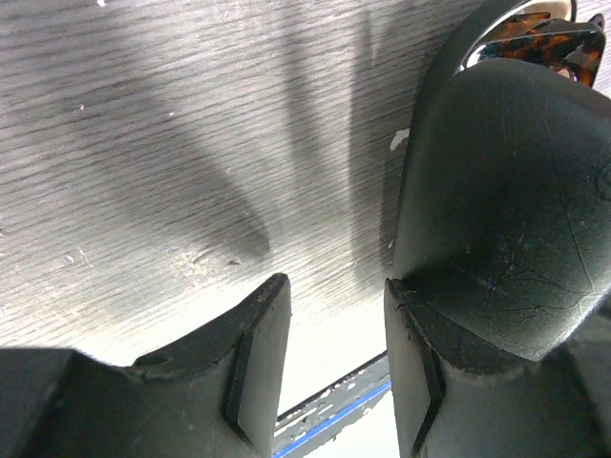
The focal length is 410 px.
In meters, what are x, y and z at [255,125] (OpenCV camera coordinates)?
(-0.013, -0.028, 0.112)

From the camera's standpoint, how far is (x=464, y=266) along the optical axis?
11.5 centimetres

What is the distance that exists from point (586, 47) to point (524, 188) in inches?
2.19

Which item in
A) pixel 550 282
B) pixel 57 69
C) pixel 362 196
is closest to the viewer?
pixel 57 69

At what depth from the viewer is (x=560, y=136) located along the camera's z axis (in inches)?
3.51

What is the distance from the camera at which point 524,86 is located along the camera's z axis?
95 millimetres

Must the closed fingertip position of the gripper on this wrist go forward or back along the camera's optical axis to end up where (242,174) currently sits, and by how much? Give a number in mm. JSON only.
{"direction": "back", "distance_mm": 28}

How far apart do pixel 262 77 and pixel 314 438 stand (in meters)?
0.313

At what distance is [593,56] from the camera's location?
11.6 cm

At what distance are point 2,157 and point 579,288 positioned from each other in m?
0.134

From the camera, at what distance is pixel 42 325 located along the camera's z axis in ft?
0.400

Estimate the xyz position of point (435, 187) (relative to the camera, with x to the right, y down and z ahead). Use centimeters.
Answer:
(3.8, -1.2, 11.7)

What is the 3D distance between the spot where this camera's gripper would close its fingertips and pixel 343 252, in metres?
0.029

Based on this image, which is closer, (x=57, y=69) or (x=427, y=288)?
(x=57, y=69)

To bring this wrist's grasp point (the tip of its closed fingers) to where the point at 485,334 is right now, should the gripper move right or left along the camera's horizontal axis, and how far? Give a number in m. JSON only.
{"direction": "right", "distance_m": 0.043}

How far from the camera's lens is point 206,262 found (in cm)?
13.8

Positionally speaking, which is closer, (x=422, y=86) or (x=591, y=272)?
(x=591, y=272)

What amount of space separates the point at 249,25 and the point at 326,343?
6.96 inches

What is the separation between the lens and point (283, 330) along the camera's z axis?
0.432 ft

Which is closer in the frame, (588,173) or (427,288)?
(588,173)

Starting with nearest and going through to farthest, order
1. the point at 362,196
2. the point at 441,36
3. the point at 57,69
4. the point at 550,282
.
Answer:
the point at 57,69 < the point at 550,282 < the point at 441,36 < the point at 362,196

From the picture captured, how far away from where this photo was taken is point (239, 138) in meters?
0.112

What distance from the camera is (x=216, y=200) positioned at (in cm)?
12.2

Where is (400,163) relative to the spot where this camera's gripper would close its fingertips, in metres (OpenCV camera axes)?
(0.025, -0.044, 0.006)

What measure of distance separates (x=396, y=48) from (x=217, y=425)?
10.5cm

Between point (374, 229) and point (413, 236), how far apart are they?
4.5 cm

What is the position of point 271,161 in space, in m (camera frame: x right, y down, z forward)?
(-0.010, -0.020, 0.123)
